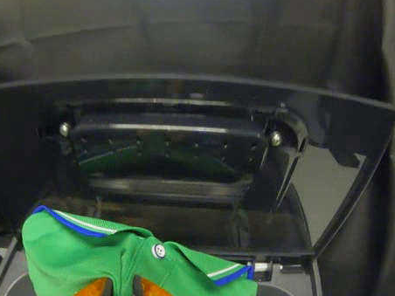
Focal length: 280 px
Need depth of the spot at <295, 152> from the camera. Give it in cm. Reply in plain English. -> The spot at <295, 152> lies at roughly 21.3 cm from the camera.
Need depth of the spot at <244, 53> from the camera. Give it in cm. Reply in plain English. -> The spot at <244, 53> lies at roughly 70.5 cm from the camera.
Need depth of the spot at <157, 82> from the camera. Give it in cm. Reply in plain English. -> The spot at <157, 82> lies at roughly 17.5 cm from the camera.
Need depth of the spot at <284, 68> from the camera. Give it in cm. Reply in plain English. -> The spot at <284, 68> lies at roughly 74.9 cm from the camera.
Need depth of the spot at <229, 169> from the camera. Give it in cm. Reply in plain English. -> The spot at <229, 169> lies at roughly 22.7 cm from the camera.
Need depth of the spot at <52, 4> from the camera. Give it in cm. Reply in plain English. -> The spot at <52, 4> lies at roughly 55.8 cm from the camera.
